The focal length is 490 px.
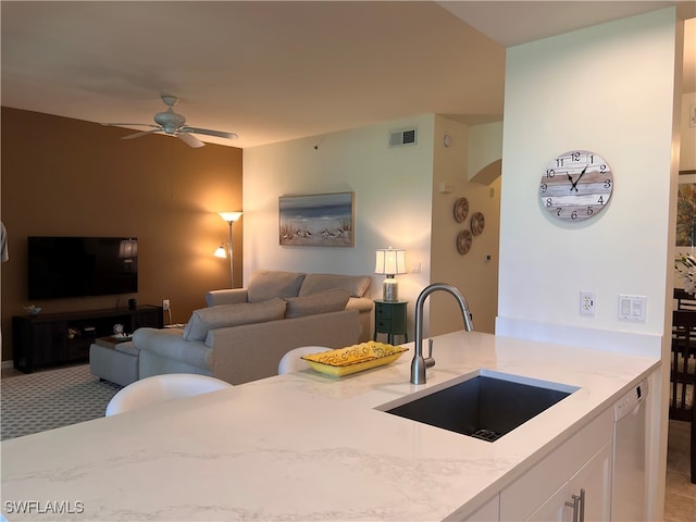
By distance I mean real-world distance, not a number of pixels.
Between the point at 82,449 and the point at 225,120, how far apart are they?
4985 millimetres

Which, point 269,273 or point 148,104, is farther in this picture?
point 269,273

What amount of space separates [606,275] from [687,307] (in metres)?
2.73

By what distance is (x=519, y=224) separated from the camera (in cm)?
242

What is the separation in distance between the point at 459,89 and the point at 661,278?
291 centimetres

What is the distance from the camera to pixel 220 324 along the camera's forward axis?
11.4 feet

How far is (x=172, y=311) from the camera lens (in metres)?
6.52

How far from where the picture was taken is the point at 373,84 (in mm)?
4270

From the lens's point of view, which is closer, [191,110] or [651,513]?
[651,513]

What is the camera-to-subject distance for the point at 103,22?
3.08m

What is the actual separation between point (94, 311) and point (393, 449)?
17.2 ft

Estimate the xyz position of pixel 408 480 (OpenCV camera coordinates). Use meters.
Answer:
(0.12, 0.43, 0.96)

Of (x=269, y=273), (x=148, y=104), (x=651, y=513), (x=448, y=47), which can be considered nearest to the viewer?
(x=651, y=513)

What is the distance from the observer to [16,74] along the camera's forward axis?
160 inches

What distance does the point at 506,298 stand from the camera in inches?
96.8

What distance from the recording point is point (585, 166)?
86.4 inches

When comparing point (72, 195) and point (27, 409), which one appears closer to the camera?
point (27, 409)

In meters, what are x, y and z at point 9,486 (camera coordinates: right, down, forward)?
(-0.63, 0.42, 0.91)

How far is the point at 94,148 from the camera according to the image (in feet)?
18.7

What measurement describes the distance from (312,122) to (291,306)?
8.49 feet

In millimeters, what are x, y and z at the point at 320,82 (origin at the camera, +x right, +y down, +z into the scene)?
(-237, -1529, 4203)

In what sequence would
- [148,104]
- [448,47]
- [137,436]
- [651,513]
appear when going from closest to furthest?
[137,436]
[651,513]
[448,47]
[148,104]

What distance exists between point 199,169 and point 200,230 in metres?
0.83
